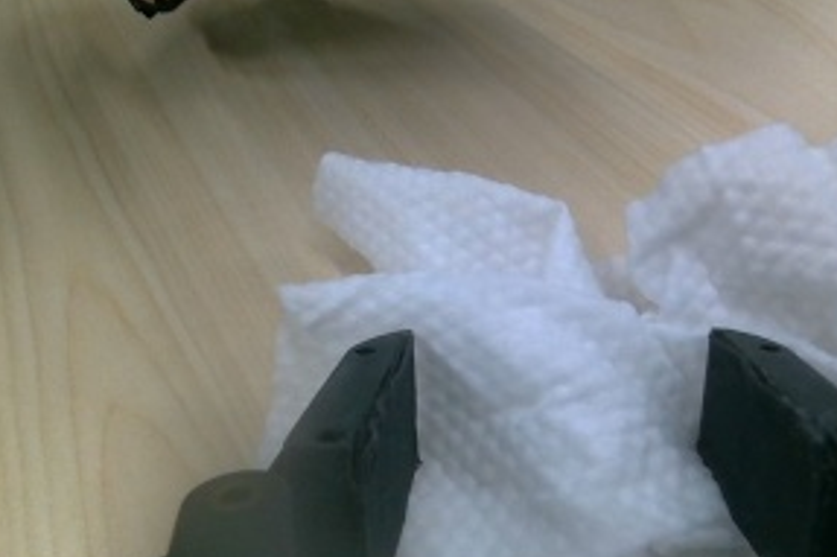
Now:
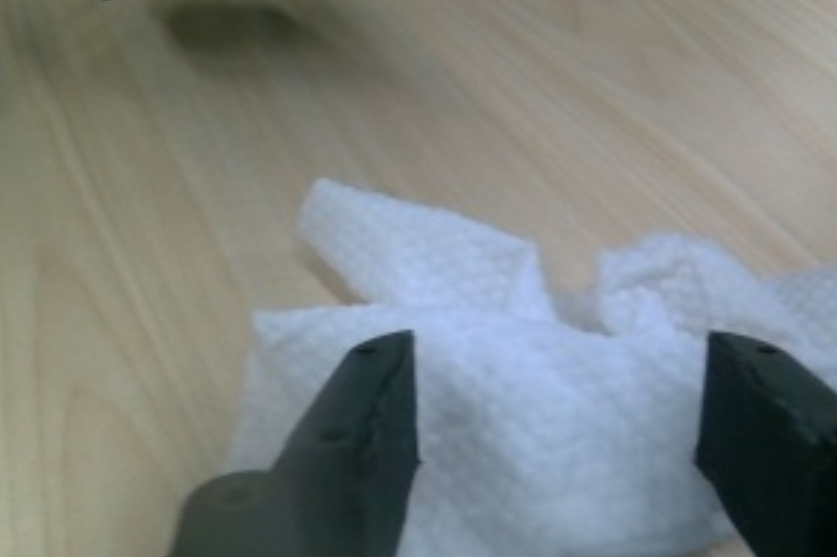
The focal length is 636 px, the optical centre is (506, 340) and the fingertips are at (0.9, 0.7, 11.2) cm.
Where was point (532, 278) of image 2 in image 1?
[567, 244]
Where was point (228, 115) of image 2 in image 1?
[244, 113]
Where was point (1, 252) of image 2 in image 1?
[31, 275]
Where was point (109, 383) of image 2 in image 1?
[143, 398]
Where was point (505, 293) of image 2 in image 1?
[540, 261]
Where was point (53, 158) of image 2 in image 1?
[78, 176]
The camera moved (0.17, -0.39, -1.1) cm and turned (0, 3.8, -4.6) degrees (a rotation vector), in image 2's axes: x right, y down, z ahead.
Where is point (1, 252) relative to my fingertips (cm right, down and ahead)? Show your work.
Match in image 1: (31, 275)
Lens distortion: small
Without the rotation = (31, 275) rotated by (0, -3.8, 4.6) degrees = (-31, 230)
Parallax in x = -31 - 1 = -32 px
Pixels from centre = -31 - 506 = -537 px
Depth = (focal length × move right - pixels from centre × move ahead) / parallax = (636 × 0.17 - (-537) × (-1.1)) / (-32) = (108.12 - 590.7) / (-32) = -482.58 / (-32) = 15.1 cm
Right of the camera = (x - centre x) × depth / focal length = (1 - 506) × 15.1 / 636 = -12.0 cm
Down from the camera = (y - centre y) × depth / focal length = (252 - 340) × 15.1 / 636 = -2.1 cm
From the fingertips = (right, down, depth) - fingertips = (-12.0, -2.1, 15.1) - (0.9, 0.7, 11.2) = (-12.9, -2.8, 3.9) cm
Between the fingers? no
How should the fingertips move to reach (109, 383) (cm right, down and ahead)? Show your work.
Match in image 1: (143, 398)
Lens distortion: small
Without the rotation = (143, 398) rotated by (0, -3.8, 4.6) degrees = (81, 368)
Parallax in x = 81 - 109 = -28 px
Pixels from centre = 81 - 506 = -425 px
Depth = (focal length × move right - pixels from centre × move ahead) / parallax = (636 × 0.17 - (-425) × (-1.1)) / (-28) = (108.12 - 467.5) / (-28) = -359.38 / (-28) = 12.8 cm
Right of the camera = (x - centre x) × depth / focal length = (109 - 506) × 12.8 / 636 = -8.0 cm
Down from the camera = (y - centre y) × depth / focal length = (383 - 340) × 12.8 / 636 = 0.9 cm
From the fingertips = (right, down, depth) - fingertips = (-8.0, 0.9, 12.8) - (0.9, 0.7, 11.2) = (-8.9, 0.2, 1.6) cm
Between the fingers? no
